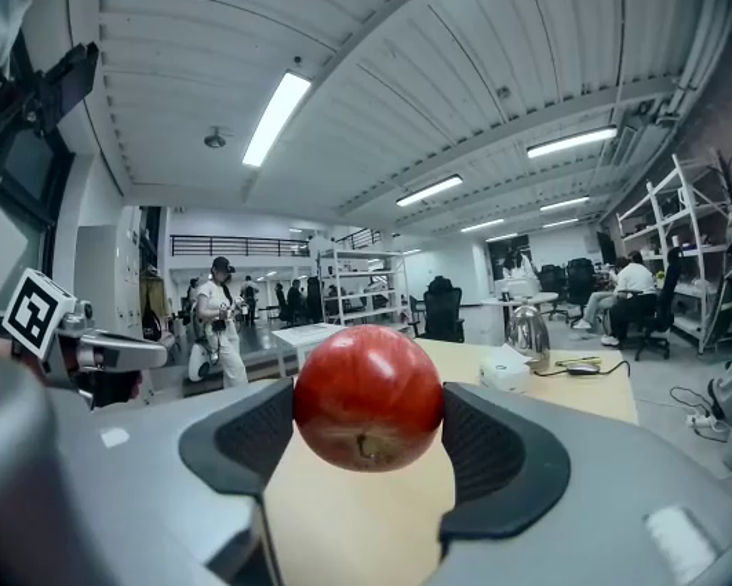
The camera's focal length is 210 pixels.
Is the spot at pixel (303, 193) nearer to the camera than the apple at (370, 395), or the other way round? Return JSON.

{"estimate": "apple at (370, 395)"}

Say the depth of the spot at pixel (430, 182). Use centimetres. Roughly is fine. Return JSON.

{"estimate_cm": 326}

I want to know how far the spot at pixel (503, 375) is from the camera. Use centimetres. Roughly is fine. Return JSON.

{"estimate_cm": 46}

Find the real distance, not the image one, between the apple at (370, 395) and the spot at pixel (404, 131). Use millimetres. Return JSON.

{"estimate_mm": 2766}

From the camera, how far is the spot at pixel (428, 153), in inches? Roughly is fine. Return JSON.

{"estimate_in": 97}

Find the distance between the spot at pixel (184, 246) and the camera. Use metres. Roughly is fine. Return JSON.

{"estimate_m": 5.81}

